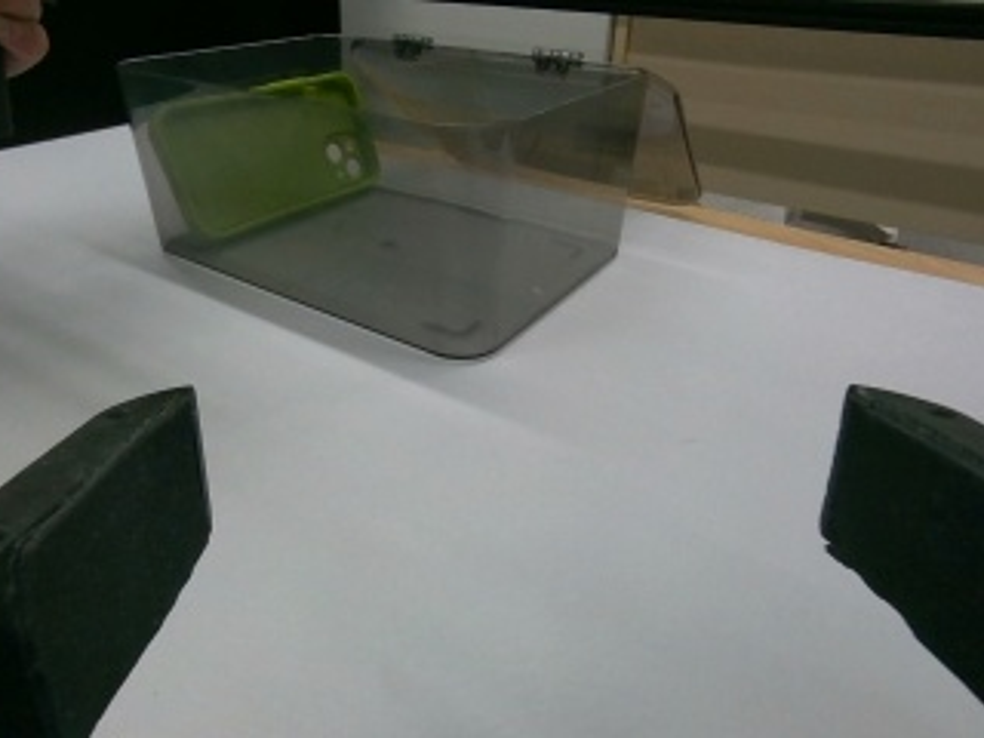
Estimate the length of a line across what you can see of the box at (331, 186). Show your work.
Real size ≈ 25.4 cm
Edges: (141, 166), (621, 217)
Size in the image = √((621 − 141)² + (217 − 166)²) = 483 px
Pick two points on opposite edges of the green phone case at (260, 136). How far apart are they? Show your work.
Real size ≈ 5.4 cm
Edges: (247, 90), (285, 217)
Size in the image = √((285 − 247)² + (217 − 90)²) = 133 px
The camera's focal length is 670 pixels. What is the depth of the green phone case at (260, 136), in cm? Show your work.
Distance = focal length × real size / size in the image = 670 × 5.4 / 133 = 27.2 cm
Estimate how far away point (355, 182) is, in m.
0.27
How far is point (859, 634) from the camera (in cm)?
17.5
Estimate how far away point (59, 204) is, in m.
0.45
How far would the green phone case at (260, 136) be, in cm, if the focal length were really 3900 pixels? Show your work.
Distance = focal length × real size / size in the image = 3900 × 5.4 / 133 = 158.3 cm
